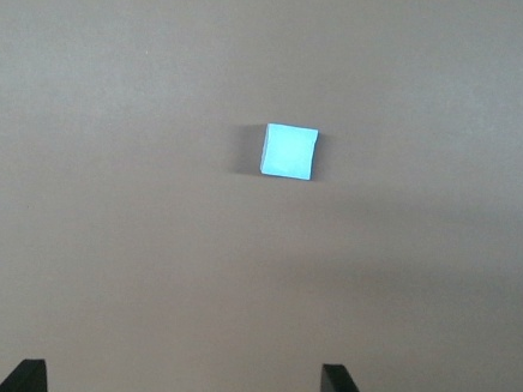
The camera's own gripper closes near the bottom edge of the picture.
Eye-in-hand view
Query: left/right + up/down from the gripper axis to the light blue block at (288, 146)
Reply in plain English.
Result: 10.2 centimeters right and 11.0 centimeters up, roughly.
Query: The light blue block at (288, 146): how far in front of the fingers, along the direction the hand points? Reply in plain English.
Result: Close to 42.2 centimeters.
